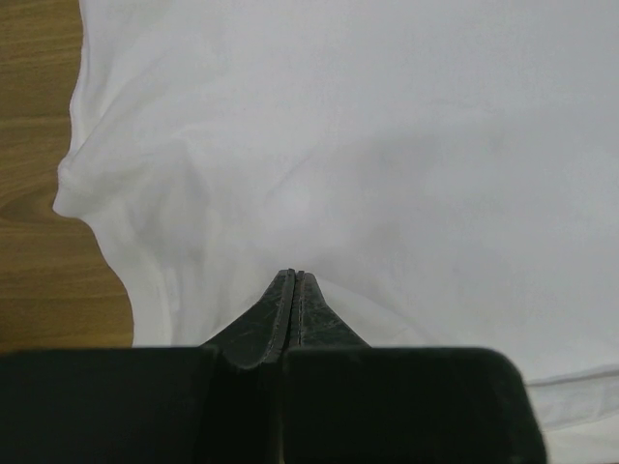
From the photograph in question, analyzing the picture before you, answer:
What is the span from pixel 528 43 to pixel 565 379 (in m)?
0.219

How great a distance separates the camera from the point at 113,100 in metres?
0.233

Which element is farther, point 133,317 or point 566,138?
point 133,317

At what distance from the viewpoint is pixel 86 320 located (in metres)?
0.258

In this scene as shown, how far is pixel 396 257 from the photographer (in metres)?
0.246

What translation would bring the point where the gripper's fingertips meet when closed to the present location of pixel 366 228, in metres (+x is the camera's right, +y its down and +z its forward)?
(0.040, -0.022, 0.094)

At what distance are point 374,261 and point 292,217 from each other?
60mm

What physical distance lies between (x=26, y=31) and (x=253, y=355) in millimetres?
271

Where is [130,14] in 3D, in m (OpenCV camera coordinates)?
(-0.108, -0.133, 0.222)

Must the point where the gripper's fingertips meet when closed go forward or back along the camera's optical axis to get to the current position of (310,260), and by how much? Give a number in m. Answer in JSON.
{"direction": "forward", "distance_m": 0.098}

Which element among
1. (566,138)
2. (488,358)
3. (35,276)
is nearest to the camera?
(488,358)

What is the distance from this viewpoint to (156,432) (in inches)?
1.15

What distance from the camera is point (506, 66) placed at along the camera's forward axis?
0.225 metres

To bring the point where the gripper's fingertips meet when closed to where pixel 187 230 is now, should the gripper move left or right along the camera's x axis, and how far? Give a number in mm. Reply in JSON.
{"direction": "left", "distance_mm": 75}

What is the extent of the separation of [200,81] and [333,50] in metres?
0.083

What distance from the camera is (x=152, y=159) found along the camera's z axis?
9.38 inches

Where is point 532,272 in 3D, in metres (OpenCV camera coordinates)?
(0.144, 0.023, 0.245)

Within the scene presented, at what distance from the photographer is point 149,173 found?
0.786ft

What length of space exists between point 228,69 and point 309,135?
0.064 metres

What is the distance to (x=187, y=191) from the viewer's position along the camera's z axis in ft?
0.793

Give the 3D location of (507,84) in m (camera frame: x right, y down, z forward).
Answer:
(0.118, -0.092, 0.227)

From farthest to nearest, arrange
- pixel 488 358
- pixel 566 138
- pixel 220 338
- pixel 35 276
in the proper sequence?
pixel 35 276 > pixel 566 138 > pixel 220 338 > pixel 488 358

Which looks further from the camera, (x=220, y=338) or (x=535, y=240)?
(x=535, y=240)

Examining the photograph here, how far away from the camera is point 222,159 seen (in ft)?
0.781

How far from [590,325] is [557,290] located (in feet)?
0.112

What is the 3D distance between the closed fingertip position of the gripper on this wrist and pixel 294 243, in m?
0.097

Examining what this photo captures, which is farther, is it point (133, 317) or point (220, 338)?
point (133, 317)
